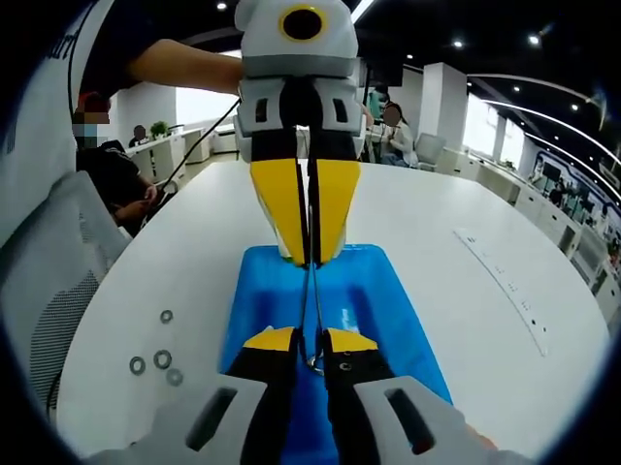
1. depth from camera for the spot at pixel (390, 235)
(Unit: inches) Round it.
~12 in
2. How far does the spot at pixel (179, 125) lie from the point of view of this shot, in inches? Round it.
~122 in
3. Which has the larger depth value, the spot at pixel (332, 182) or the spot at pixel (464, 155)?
the spot at pixel (464, 155)
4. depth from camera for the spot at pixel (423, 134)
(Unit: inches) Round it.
~74 in
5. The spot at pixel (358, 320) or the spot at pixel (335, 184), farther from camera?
the spot at pixel (358, 320)
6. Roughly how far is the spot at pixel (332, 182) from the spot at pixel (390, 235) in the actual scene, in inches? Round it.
~9 in
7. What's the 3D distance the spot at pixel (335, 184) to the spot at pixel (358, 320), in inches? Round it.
~5 in
